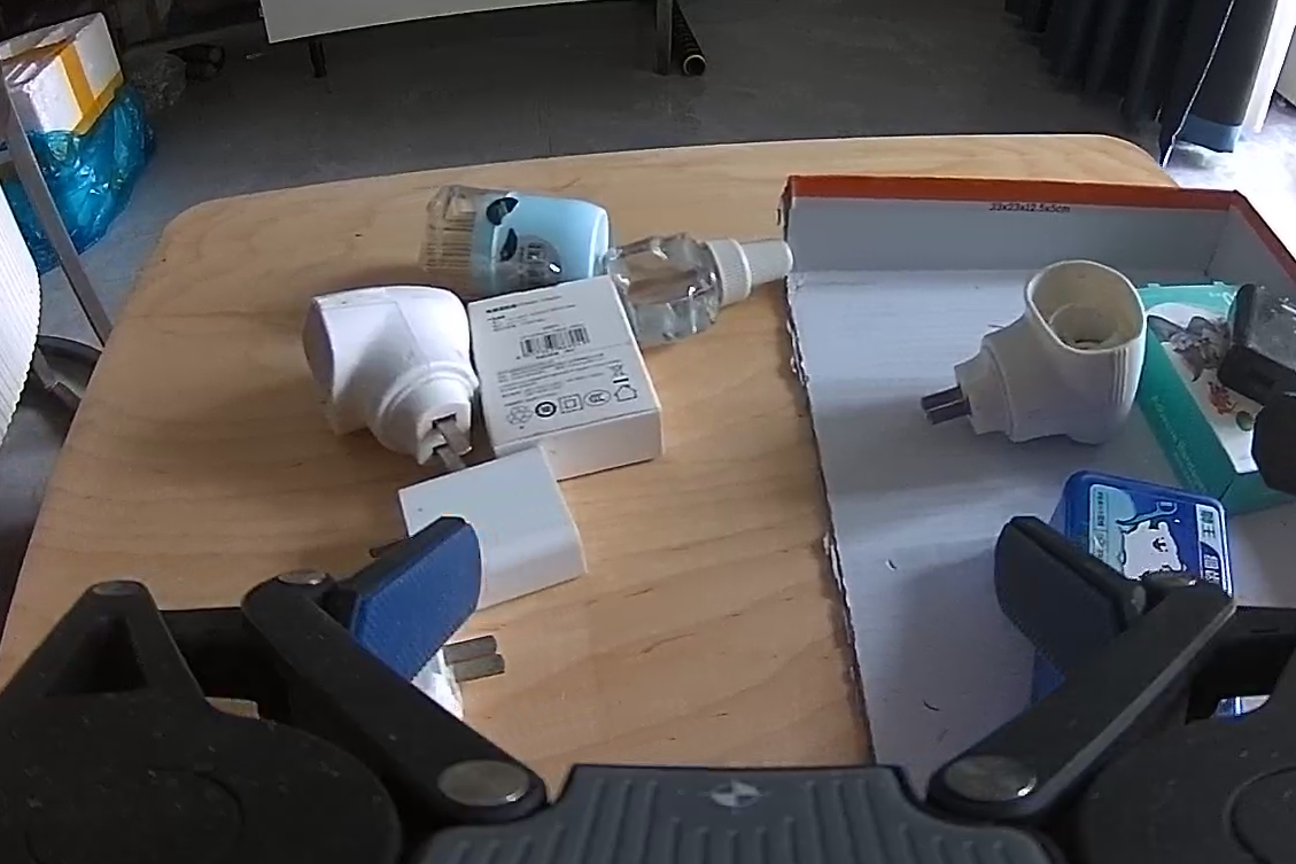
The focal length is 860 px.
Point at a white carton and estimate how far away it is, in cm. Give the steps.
Position in the image: (563, 373)
Edge pixels: (480, 397), (645, 365)
Size in pixels = √((645 - 480)² + (397 - 365)²) = 168 px
Physical size ≈ 5.7 cm
Depth = focal length · physical size / size in pixels = 860 · 5.7 / 168 = 29.2 cm
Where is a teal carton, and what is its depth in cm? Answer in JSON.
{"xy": [1194, 415], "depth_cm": 27.6}
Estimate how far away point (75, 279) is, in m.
0.601
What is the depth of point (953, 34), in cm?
148.6
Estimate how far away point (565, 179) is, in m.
0.415
